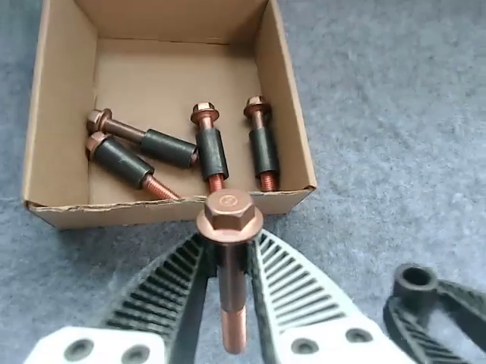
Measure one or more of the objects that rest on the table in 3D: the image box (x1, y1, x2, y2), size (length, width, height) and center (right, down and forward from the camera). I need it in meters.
1. black plastic part: [140, 129, 197, 168]; [0.035, 0.015, 0.019]; [-0.051, -0.019, 0.232] m

